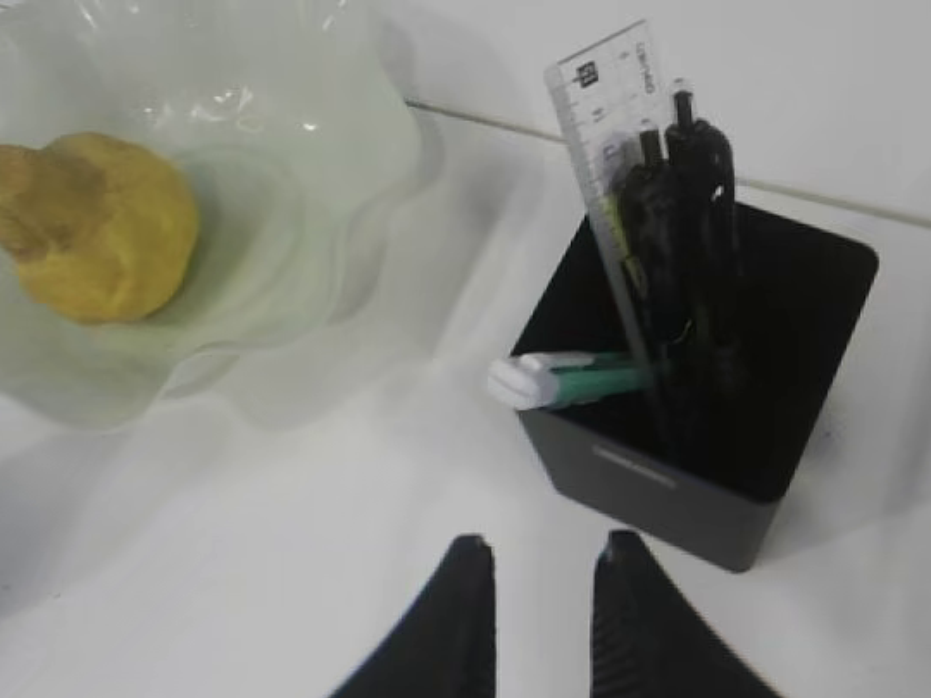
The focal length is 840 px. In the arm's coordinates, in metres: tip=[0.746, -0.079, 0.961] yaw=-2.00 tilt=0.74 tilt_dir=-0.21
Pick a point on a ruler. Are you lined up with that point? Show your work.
Ruler: pixel (607, 107)
Going straight down, the gripper lands at: (627, 600)
Error right in the image ≈ 0.009 m (measured in the arm's xy plane; from this camera angle, the point appears left of the landing spot)
Error up in the image ≈ 0.110 m
Image right, in the arm's axes = (cos(yaw), sin(yaw)) = (cos(-2.00), sin(-2.00)) = (-0.416, -0.909)
Image up, in the arm's axes = (-sin(yaw), cos(yaw)) = (0.909, -0.416)
Move = error right × image right + error up × image up = 0.009 × (-0.416, -0.909) + 0.110 × (0.909, -0.416) = (0.096, -0.054) m
Goal = tip + move = (0.746, -0.079) + (0.096, -0.054) = (0.842, -0.133) m
Length of the move = √(0.096² + (-0.054)²) = 0.110 m
Lined up (within 0.02 m)? 0.110 ≥ 0.02, so no
